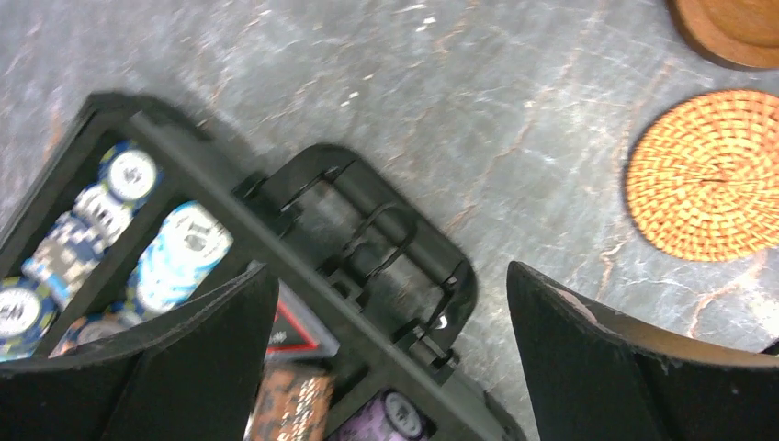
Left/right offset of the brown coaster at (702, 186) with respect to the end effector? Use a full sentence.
I need to move sideways to line up with the brown coaster at (702, 186), and the move is 7.0 inches to the right.
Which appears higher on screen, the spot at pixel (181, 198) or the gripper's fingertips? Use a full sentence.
In the 2D image, the spot at pixel (181, 198) appears higher than the gripper's fingertips.
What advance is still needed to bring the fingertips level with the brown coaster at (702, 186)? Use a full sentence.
To be level with the brown coaster at (702, 186), the gripper must still advance 3.0 inches.
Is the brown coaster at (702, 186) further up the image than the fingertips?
Yes.
